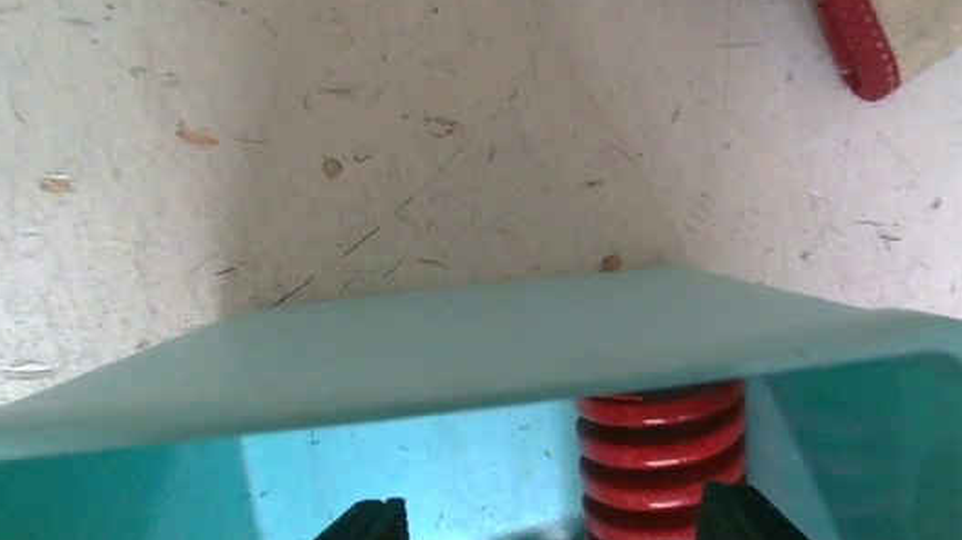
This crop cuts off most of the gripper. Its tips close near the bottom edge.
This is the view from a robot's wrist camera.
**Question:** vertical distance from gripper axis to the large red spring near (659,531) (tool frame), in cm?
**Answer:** down: 1.4

